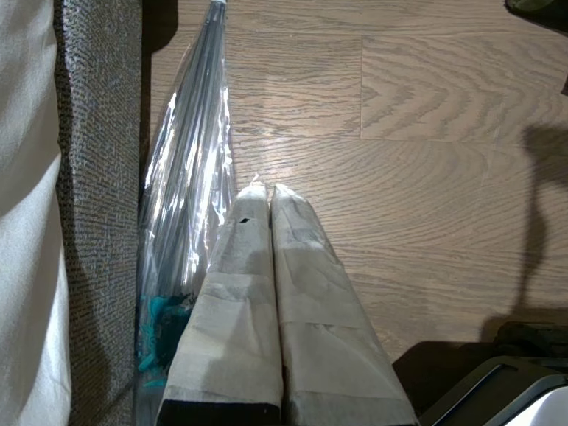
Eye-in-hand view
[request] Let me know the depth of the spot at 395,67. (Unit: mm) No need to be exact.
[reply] The camera sees the spot at 395,67 at a depth of 624 millimetres.
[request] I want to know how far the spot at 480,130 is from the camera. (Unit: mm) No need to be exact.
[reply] The estimated depth of the spot at 480,130 from the camera is 631 millimetres.
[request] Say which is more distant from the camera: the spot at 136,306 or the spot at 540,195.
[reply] Given the spot at 136,306 and the spot at 540,195, the farther one from the lens is the spot at 540,195.
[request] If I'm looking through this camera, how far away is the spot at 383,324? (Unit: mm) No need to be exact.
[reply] The spot at 383,324 appears at a camera distance of 611 millimetres.
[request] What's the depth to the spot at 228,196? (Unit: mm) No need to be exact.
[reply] Along the camera's viewing axis, the spot at 228,196 is 572 millimetres out.
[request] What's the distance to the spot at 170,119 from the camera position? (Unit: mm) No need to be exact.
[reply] In this image, the depth of the spot at 170,119 is roughly 575 millimetres.
